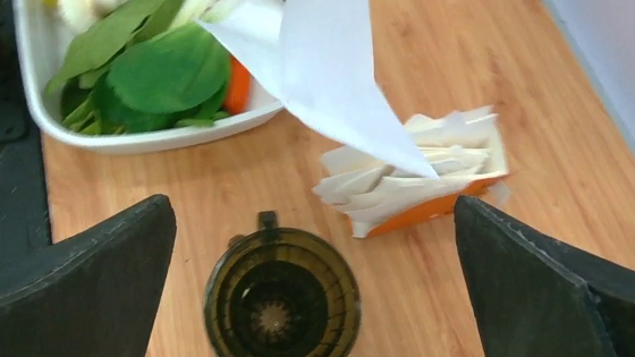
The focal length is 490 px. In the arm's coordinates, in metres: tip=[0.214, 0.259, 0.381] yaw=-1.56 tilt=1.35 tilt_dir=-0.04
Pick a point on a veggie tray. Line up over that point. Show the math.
Veggie tray: at (142, 77)
Going straight down, the gripper lands at: (246, 319)
Error right in the image: about -0.110 m
Error up in the image: about 0.211 m
Image right, in the arm's axes = (cos(yaw), sin(yaw)) = (cos(-1.56), sin(-1.56)) = (0.011, -1.000)
Image up, in the arm's axes = (-sin(yaw), cos(yaw)) = (1.000, 0.011)
Move = error right * image right + error up * image up = -0.110 * (0.011, -1.000) + 0.211 * (1.000, 0.011) = (0.210, 0.112) m
Goal = tip + move = (0.214, 0.259) + (0.210, 0.112) = (0.424, 0.371) m
Length of the move = sqrt(0.210^2 + 0.112^2) = 0.238 m
Lined up before the move (within 0.02 m)? 0.238 >= 0.02, so no
